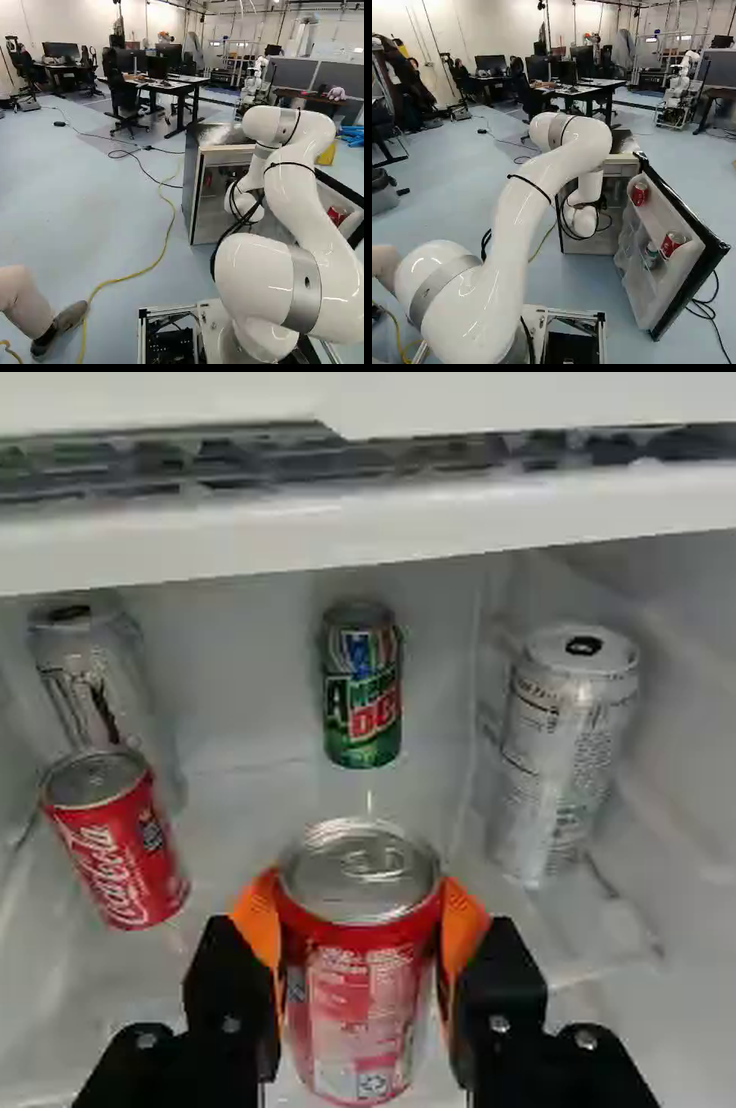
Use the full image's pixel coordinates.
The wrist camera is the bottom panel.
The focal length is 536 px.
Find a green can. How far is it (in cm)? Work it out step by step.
Location: (362, 684)
Opposite edges: (361, 599), (361, 768)
Size in the image = 768 - 599 = 169 px
True size ≈ 13.5 cm
Distance = focal length × true size / size in the image = 536 × 13.5 / 169 = 42.8 cm
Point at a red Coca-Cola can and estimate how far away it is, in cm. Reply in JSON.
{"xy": [117, 841], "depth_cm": 29.2}
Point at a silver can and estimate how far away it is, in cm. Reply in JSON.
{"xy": [89, 675], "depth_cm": 32.8}
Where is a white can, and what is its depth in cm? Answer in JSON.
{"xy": [562, 756], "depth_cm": 29.2}
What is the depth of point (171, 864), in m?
0.326
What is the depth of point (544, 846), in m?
0.332
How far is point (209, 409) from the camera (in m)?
0.104
